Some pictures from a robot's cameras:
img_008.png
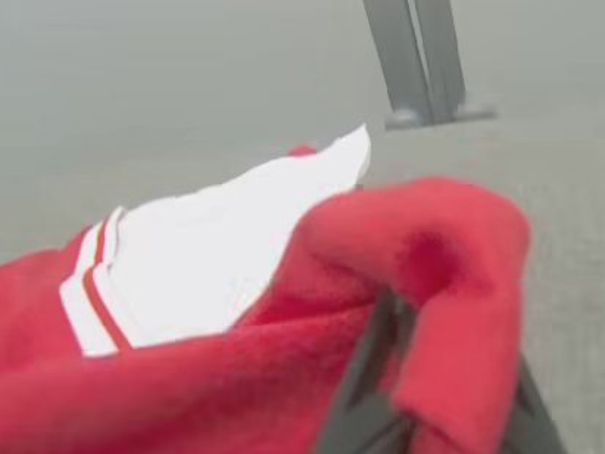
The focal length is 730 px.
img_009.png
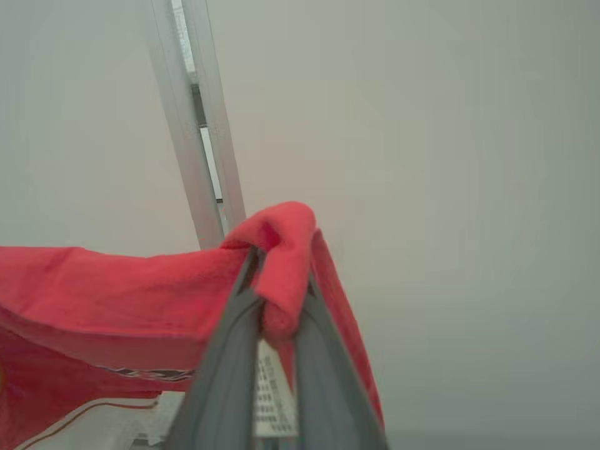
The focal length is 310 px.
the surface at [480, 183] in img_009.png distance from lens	39.6 cm
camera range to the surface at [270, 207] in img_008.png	26.9 cm
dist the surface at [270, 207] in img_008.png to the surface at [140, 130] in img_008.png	56.2 cm
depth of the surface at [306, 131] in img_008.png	74.0 cm
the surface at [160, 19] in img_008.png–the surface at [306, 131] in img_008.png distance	17.1 cm
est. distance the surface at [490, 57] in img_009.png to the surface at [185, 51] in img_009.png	35.1 cm
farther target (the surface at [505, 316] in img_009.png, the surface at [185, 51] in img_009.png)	the surface at [505, 316] in img_009.png
